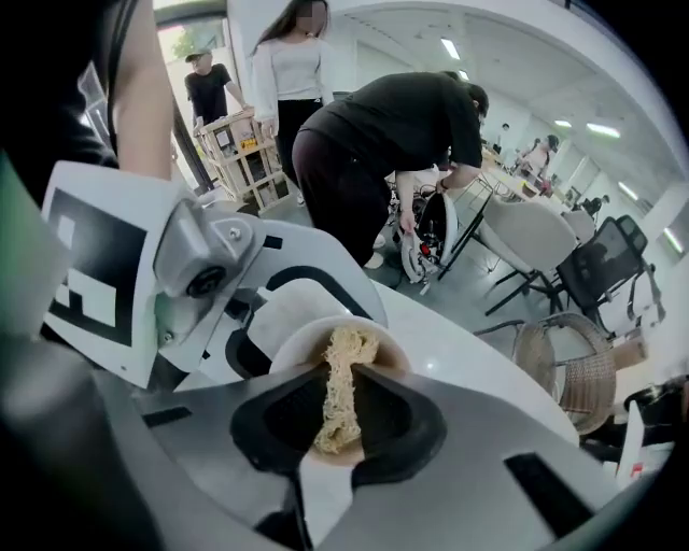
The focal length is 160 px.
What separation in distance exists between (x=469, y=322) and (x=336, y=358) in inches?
45.42

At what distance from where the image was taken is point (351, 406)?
0.09 meters

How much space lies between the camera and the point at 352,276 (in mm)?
97

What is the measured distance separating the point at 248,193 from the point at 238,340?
157.0cm

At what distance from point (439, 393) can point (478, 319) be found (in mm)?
1215

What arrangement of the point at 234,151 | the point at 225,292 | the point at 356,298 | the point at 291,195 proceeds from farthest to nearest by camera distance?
the point at 291,195, the point at 234,151, the point at 356,298, the point at 225,292

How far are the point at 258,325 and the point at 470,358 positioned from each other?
263 millimetres

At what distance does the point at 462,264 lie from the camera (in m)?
1.10

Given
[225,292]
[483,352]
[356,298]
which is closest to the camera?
[225,292]

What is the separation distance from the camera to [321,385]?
91mm

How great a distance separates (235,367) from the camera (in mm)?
80

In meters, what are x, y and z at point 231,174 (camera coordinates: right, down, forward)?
(-0.885, -0.833, 0.994)

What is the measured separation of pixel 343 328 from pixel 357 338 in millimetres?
12

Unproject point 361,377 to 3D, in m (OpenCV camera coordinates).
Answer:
(0.010, 0.060, 0.092)

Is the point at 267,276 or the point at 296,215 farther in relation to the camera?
the point at 296,215

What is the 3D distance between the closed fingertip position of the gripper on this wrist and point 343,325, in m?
0.02

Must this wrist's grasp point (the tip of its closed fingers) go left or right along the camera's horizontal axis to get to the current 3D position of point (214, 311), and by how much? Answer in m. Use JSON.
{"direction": "left", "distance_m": 0.060}

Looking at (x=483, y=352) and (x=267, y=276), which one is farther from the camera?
(x=483, y=352)

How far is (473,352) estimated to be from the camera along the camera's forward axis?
162 millimetres

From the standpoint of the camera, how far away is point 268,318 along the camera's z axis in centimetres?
18.6

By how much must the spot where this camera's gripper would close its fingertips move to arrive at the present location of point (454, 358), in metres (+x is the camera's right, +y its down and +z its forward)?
(0.137, 0.040, 0.053)

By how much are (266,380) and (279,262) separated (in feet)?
0.20

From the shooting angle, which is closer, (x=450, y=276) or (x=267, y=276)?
(x=267, y=276)

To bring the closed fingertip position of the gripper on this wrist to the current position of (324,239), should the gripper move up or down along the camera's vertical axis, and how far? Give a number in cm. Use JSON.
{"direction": "up", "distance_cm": 7.6}

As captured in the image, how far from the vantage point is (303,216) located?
134.9cm

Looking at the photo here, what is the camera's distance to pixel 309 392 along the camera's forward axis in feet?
0.26

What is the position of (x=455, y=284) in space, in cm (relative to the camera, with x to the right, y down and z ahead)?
(78.6, 2.9, 102.0)
